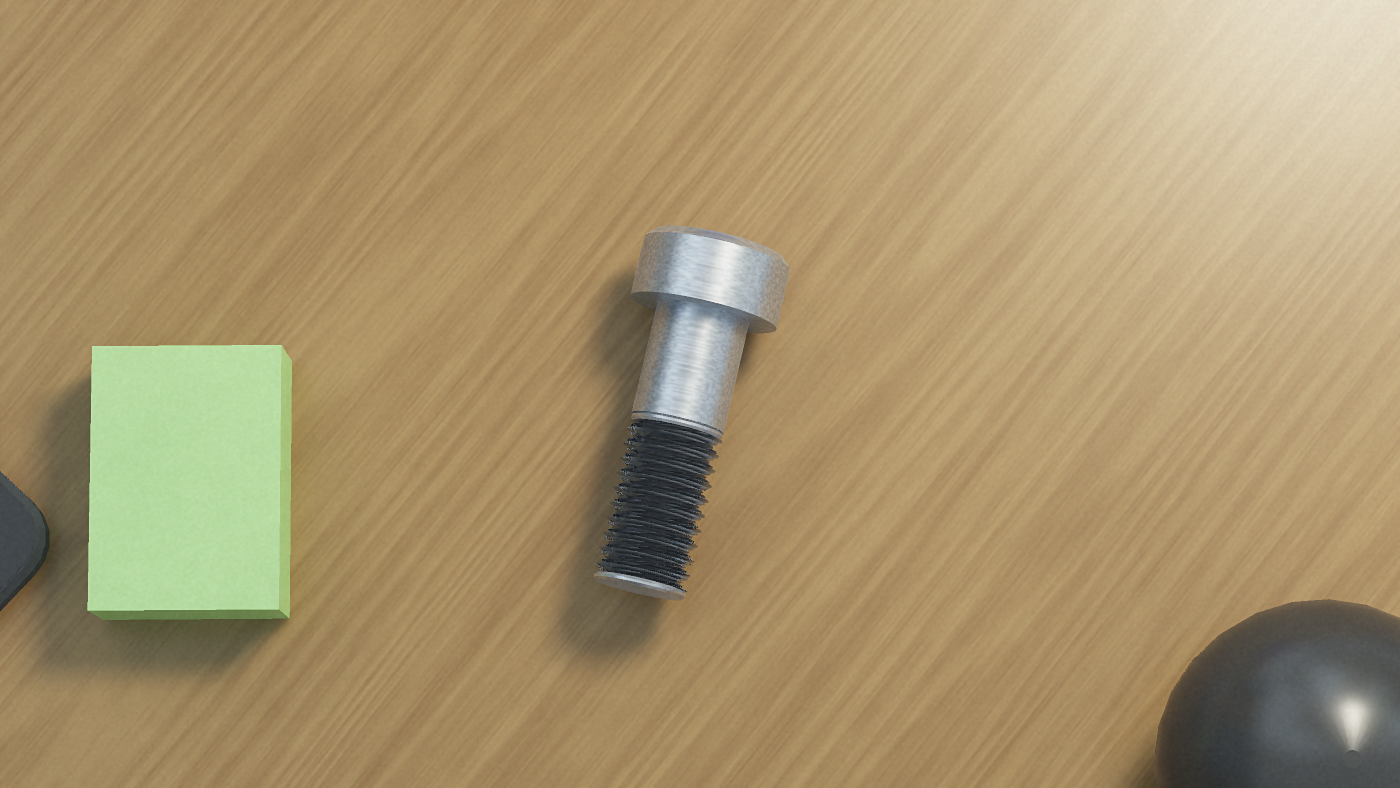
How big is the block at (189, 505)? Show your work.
True size ≈ 5.6 cm
Edges: (188, 618), (191, 346)
Size in pixels = √((191 − 188)² + (618 − 346)²) = 272 px
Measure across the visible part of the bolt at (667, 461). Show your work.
True size ≈ 7.5 cm
Edges: (637, 592), (722, 233)
Size in pixels = √((722 − 637)² + (592 − 233)²) = 369 px
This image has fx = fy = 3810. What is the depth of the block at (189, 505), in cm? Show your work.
Distance from the camera = focal length × true size / size in pixels = 3810 × 5.6 / 272 = 78.4 cm
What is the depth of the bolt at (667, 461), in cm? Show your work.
Distance from the camera = focal length × true size / size in pixels = 3810 × 7.5 / 369 = 77.4 cm
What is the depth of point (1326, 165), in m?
0.81
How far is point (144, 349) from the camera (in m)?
0.78
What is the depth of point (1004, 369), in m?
0.80
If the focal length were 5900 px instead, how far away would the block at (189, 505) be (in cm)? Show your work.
Distance from the camera = focal length × true size / size in pixels = 5900 × 5.6 / 272 = 121.5 cm
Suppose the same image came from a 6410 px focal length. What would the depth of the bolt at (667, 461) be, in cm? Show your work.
Distance from the camera = focal length × true size / size in pixels = 6410 × 7.5 / 369 = 130.3 cm
